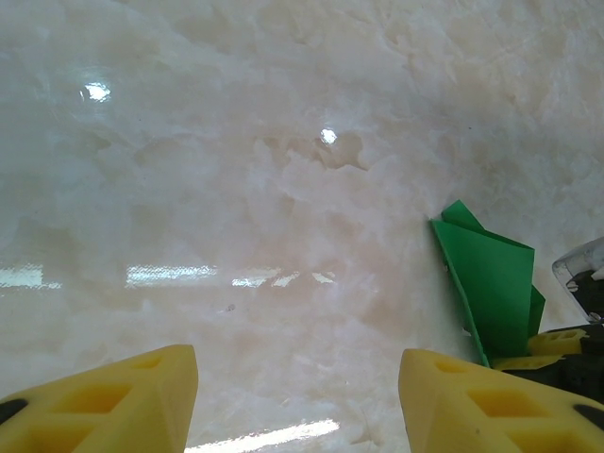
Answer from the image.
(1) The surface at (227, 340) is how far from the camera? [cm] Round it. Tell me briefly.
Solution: The depth of the surface at (227, 340) is 21 centimetres.
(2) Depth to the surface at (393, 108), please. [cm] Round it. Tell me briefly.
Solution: The camera is separated from the surface at (393, 108) by 28 centimetres.
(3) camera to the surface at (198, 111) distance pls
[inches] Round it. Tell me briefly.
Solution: The surface at (198, 111) sits 8 inches from the camera.
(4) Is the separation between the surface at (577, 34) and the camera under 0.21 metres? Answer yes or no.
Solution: no
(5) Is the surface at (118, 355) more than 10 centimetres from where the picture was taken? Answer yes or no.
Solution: yes
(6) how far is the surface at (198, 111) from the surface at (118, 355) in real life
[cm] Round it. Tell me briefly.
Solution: A string stretched from the surface at (118, 355) to the surface at (198, 111) would measure 14 centimetres.
